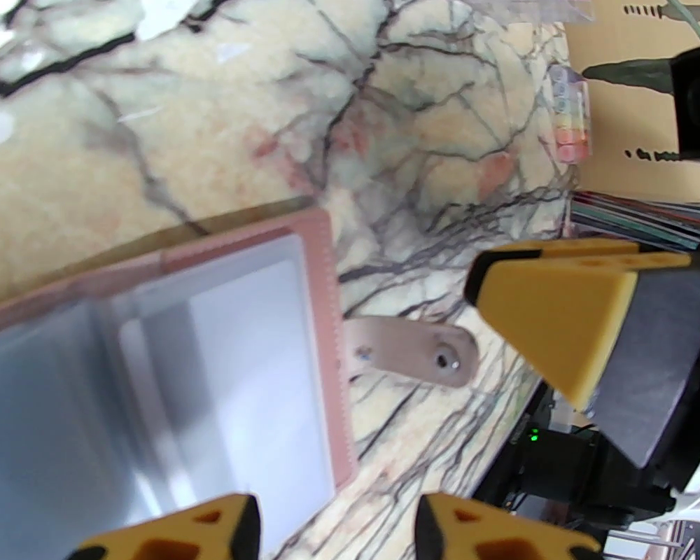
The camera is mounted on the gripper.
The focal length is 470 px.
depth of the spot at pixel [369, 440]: 19 cm
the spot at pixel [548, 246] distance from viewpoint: 13 cm
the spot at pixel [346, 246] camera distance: 16 cm
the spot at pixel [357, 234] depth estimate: 16 cm
